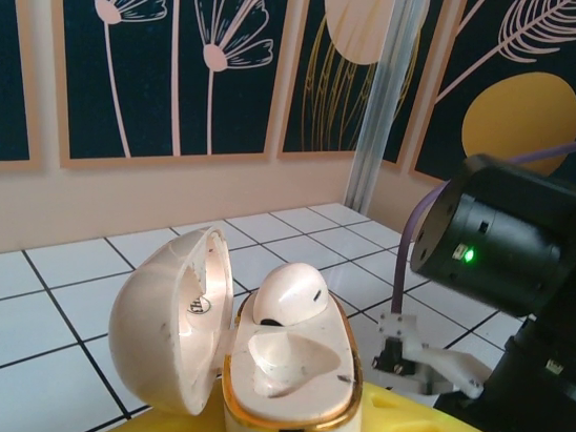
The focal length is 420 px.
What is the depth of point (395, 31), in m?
0.770
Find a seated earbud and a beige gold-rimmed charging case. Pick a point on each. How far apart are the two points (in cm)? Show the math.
Seated earbud: pixel (293, 294), depth ≈ 8.2 cm
Beige gold-rimmed charging case: pixel (290, 375), depth ≈ 6.8 cm
Gap across the image ≈ 1.2 cm
Depth gap = 8.2 - 6.8 = 1.4 cm
Total distance = sqrt(gap across the image^2 + depth gap^2) = sqrt(1.2^2 + 1.4^2) = 1.8 cm
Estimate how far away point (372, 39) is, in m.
0.755
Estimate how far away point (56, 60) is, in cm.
44.6
